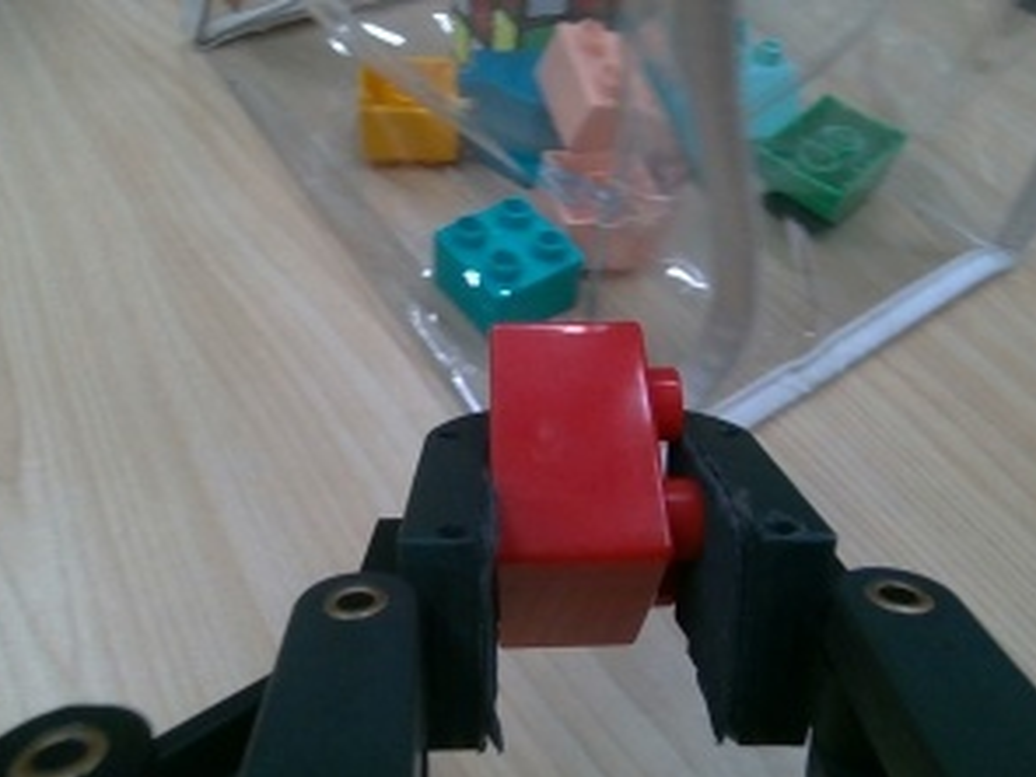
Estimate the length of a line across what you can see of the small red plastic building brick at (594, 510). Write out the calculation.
True size ≈ 4.0 cm
Edge pixels: (584, 324), (602, 642)
Size in pixels = √((602 - 584)² + (642 - 324)²) = 319 px
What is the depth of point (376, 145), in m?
0.249
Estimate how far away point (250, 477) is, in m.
0.187
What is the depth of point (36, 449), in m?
0.185
